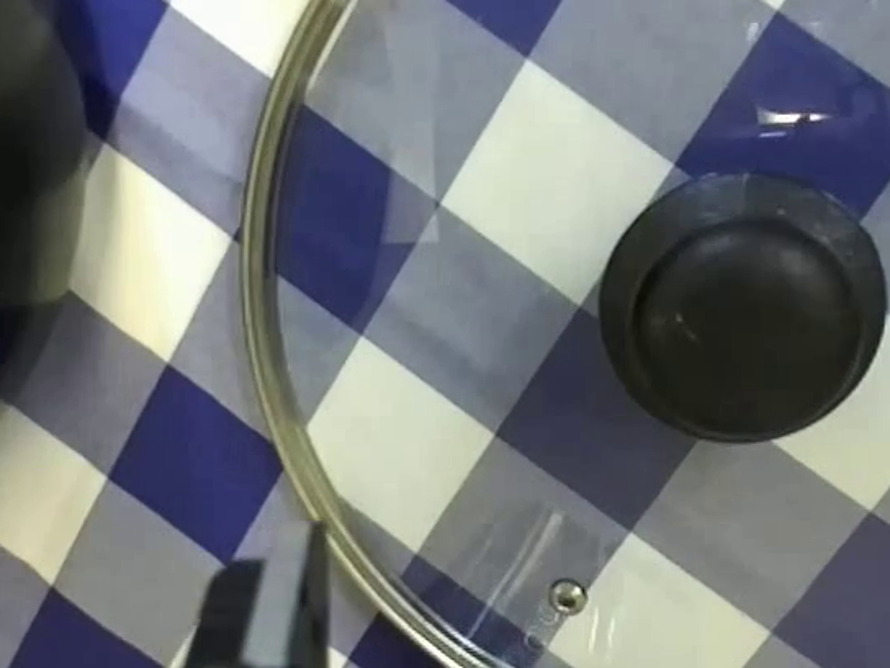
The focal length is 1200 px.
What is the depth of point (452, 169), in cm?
30.3
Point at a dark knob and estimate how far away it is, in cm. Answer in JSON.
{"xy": [743, 306], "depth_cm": 24.4}
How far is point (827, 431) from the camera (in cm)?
29.8
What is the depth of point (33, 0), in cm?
27.7
